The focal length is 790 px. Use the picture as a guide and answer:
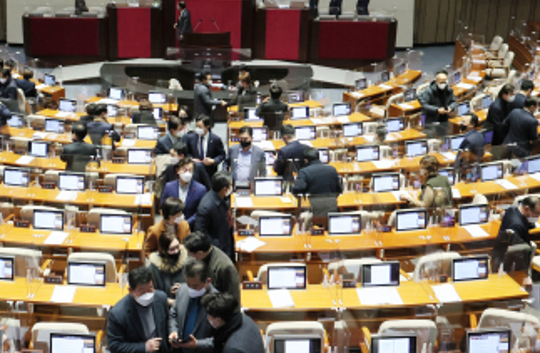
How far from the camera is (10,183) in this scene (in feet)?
31.7

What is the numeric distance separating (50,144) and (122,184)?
6.24 ft

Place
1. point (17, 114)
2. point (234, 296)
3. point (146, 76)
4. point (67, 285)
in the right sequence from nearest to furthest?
point (234, 296)
point (67, 285)
point (17, 114)
point (146, 76)

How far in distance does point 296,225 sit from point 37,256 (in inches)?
106

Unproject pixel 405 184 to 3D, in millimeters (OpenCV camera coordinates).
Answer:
(1674, 95, 9936)

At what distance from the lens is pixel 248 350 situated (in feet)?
16.3

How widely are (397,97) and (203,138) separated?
5.82m

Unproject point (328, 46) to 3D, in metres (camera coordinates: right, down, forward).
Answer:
(1.40, -3.15, 18.91)

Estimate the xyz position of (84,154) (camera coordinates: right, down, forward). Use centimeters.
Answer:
(-236, -27, 987)

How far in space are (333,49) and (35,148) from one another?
973cm

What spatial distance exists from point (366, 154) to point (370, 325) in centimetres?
483

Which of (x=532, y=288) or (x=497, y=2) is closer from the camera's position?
(x=532, y=288)

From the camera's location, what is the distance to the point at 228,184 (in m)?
6.99

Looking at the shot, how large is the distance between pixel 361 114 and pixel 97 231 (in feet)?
22.4

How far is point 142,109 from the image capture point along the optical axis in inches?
538

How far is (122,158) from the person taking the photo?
10744 mm

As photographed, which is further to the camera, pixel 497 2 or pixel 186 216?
pixel 497 2

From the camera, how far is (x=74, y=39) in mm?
18651

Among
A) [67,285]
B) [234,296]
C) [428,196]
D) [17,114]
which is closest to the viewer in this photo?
[234,296]

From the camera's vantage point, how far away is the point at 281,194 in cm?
940

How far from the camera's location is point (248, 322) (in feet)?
16.8

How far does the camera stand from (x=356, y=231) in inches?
334

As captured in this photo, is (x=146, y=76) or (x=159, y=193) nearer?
(x=159, y=193)
